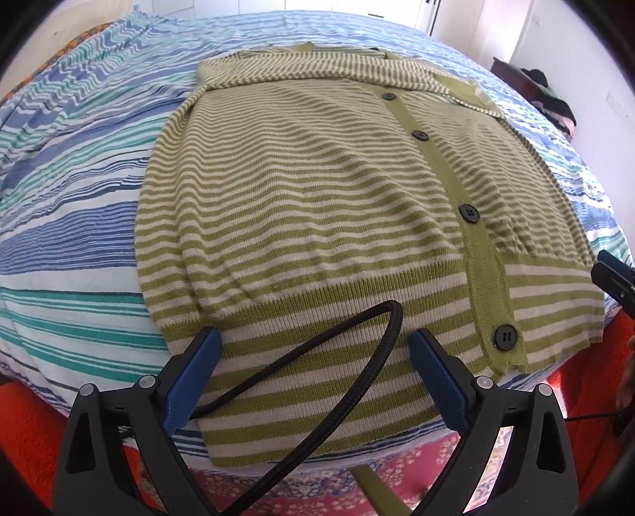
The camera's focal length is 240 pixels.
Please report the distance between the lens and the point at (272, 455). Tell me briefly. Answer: 3 in or so.
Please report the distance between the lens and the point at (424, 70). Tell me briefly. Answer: 11 in or so.
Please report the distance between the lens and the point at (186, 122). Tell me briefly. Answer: 7 in or so.
